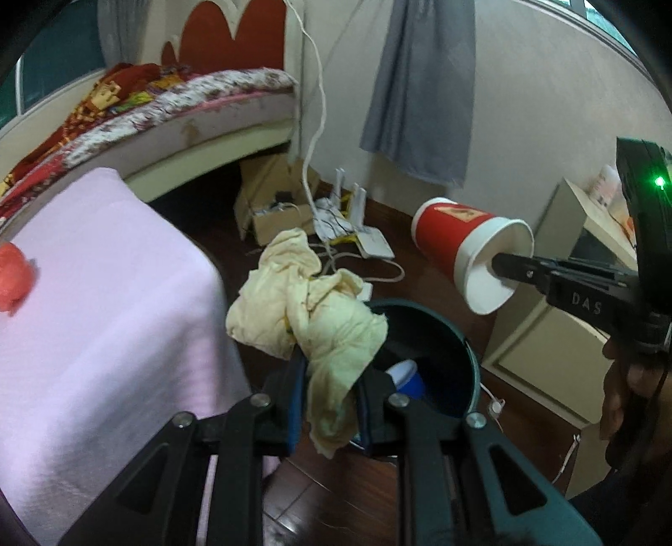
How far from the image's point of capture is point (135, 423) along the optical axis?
0.123m

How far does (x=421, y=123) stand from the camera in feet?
1.609

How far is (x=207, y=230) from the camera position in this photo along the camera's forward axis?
0.908m

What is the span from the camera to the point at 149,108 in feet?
1.415

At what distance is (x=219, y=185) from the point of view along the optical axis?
113.1 centimetres

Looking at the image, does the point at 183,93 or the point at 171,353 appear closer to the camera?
the point at 171,353

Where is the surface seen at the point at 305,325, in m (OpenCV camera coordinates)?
(-0.010, 0.018, 0.114)

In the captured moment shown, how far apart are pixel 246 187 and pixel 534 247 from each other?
1047 millimetres

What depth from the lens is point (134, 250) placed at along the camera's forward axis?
6.24 inches

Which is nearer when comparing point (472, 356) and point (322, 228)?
point (472, 356)

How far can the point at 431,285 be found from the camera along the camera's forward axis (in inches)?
30.06

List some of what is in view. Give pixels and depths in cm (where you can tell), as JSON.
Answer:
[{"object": "blue cup", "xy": [405, 378], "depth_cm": 42.5}, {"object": "paper cup", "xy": [454, 244], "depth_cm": 14.8}, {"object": "dark teal trash bin", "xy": [466, 349], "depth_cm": 33.6}, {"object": "crumpled yellowish cloth", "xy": [311, 311], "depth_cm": 12.1}, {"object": "pink cloth", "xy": [105, 303]}]

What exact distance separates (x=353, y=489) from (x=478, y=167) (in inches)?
34.93

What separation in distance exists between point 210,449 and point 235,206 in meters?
1.016

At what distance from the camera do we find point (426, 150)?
1.716 feet

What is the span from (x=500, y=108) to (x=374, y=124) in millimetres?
377

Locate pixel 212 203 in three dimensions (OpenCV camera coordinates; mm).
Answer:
(-526, -377, 1041)

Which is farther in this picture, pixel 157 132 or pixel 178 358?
pixel 157 132
